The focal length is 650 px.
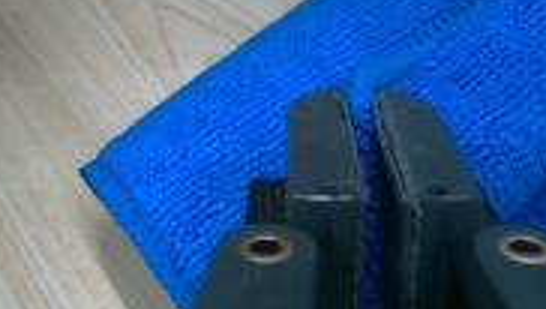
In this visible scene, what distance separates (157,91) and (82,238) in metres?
0.046

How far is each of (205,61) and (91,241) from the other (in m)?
0.060

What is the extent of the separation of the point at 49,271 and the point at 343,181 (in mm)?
105

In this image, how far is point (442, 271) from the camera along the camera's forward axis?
7.6 centimetres

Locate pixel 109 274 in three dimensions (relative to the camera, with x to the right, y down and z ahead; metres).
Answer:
(-0.038, 0.028, 0.158)

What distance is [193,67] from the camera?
18.8cm

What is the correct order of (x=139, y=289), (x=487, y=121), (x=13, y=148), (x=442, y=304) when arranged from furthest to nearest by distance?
(x=13, y=148) > (x=139, y=289) > (x=487, y=121) > (x=442, y=304)

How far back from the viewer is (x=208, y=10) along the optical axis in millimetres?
199

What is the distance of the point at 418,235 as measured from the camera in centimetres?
7.5

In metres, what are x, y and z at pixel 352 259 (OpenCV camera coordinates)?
(0.010, 0.012, 0.078)

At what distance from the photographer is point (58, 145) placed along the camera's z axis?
17.9 cm

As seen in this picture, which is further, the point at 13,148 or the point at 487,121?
the point at 13,148

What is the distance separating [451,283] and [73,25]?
161mm

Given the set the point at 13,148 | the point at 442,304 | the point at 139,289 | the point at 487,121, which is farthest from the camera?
the point at 13,148

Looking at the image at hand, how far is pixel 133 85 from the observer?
18.7 centimetres

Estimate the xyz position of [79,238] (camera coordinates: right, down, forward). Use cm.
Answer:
(-4.7, 2.0, 16.4)

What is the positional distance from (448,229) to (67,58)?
0.493ft

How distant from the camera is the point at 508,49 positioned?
118mm

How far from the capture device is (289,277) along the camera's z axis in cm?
6.6

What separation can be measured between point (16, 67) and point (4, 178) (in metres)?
0.038

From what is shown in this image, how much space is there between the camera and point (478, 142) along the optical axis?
10.4 cm

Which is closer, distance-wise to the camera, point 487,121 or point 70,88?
point 487,121
